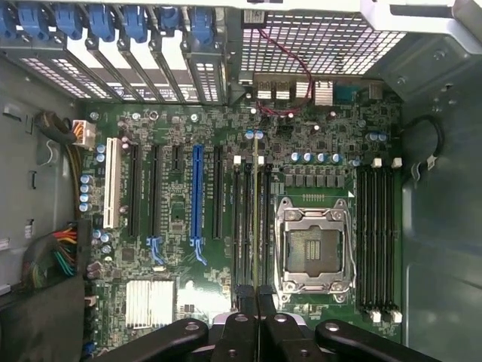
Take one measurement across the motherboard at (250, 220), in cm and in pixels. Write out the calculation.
True size ≈ 30.6 cm
Opposite edges: (93, 225), (400, 217)
Size in the image = √((400 - 93)² + (225 - 217)²) = 307 px
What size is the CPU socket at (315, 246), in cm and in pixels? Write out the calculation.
True size ≈ 8.2 cm
Opposite edges: (315, 208), (315, 292)
Size in the image = 292 - 208 = 84 px
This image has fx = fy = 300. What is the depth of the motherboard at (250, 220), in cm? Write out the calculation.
Distance = focal length · true size / size in the image = 300 · 30.6 / 307 = 29.9 cm
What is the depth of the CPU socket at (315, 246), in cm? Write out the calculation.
Distance = focal length · true size / size in the image = 300 · 8.2 / 84 = 29.3 cm
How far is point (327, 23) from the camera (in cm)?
18.9
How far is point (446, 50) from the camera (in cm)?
18.3
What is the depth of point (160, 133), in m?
0.297
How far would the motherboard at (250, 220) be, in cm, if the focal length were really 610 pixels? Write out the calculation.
Distance = focal length · true size / size in the image = 610 · 30.6 / 307 = 60.8 cm
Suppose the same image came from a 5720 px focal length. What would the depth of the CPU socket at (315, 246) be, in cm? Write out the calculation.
Distance = focal length · true size / size in the image = 5720 · 8.2 / 84 = 558.4 cm
